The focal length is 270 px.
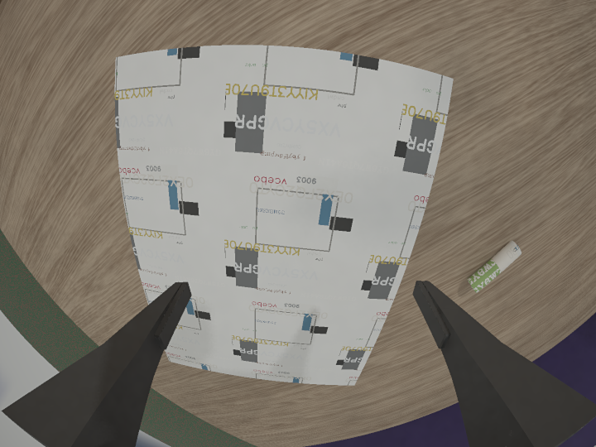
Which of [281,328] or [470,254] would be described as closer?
[470,254]

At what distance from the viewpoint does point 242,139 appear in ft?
0.49

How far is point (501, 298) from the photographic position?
0.651ft

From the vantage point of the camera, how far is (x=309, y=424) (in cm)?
31.5

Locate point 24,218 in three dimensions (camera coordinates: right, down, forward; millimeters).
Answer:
(-290, -6, 182)

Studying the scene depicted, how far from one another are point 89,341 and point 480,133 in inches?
112.32

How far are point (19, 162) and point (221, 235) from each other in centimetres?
22.5

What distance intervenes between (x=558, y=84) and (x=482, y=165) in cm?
10.0

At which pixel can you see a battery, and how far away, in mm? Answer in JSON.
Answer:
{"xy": [494, 266], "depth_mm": 169}

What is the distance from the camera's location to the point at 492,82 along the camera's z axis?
0.12 meters

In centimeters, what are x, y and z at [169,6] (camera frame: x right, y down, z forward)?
(-7.6, -12.9, 11.1)

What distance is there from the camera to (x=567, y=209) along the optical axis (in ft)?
0.51

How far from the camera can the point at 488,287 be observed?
0.19 meters

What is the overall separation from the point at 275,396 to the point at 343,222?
23.7 centimetres

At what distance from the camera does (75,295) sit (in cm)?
22.3

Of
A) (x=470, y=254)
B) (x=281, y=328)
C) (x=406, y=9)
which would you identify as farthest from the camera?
(x=281, y=328)

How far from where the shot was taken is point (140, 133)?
0.483ft

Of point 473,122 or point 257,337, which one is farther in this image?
point 257,337
